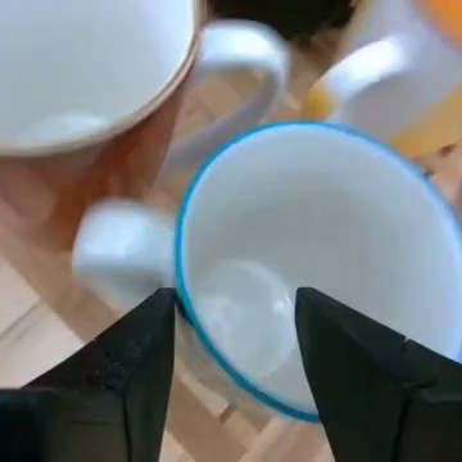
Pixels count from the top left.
Starting above the handle seen at (122,250), does the gripper need to move left in the image to reach the mug seen at (313,212)?
A: no B: yes
-> A
If this shot were printed on clear film and looked at from the back, would the handle seen at (122,250) appear on the right or left of the mug seen at (313,212)?
A: left B: right
-> B
